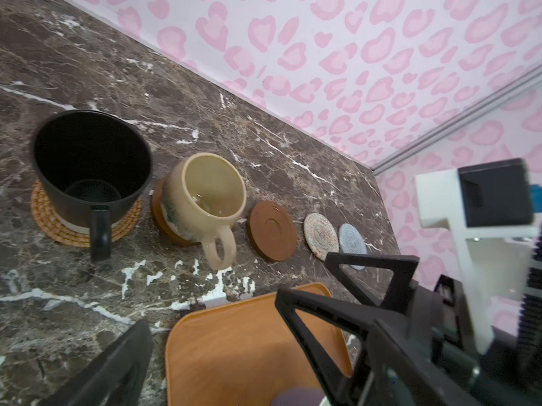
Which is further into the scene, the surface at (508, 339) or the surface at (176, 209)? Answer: surface at (176, 209)
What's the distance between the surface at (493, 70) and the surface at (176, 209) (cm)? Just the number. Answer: 83.7
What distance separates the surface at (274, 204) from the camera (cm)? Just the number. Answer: 44.9
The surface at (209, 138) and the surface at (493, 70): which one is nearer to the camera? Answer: surface at (209, 138)
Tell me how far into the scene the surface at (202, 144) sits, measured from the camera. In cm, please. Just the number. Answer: 40.8
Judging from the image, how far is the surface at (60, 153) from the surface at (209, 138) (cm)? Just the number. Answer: 24.8
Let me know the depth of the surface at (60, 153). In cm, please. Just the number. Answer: 20.1
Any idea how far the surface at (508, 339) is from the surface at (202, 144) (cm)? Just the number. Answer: 41.2
